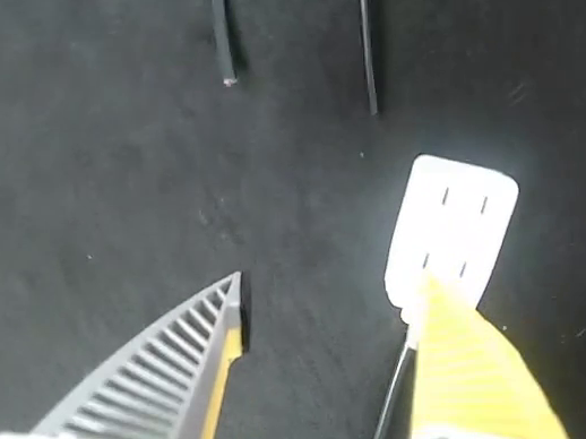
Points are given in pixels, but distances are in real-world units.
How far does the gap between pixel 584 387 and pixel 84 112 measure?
203 mm

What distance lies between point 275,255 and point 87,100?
8.7 centimetres

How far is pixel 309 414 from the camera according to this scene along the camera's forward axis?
19.7 cm

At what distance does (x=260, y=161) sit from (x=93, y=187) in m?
0.063

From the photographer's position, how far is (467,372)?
9.5 centimetres

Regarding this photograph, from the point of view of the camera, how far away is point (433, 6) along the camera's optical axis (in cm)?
16.9

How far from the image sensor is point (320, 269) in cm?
18.7

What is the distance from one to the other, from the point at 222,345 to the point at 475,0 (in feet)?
0.445

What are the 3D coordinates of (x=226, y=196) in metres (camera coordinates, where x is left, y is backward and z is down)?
(0.024, -0.184, -0.008)

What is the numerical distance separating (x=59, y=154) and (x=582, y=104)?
0.592 ft

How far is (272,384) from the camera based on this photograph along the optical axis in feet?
0.643

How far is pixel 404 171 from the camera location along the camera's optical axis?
179 mm

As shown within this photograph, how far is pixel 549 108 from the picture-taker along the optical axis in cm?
17.2

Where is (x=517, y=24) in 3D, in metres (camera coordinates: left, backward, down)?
(-0.072, -0.168, -0.063)

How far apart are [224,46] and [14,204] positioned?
0.323 feet

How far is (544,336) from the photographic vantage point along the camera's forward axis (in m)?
0.186

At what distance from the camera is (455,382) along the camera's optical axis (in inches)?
3.66

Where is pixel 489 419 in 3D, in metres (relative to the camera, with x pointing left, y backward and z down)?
(-0.031, -0.084, 0.032)
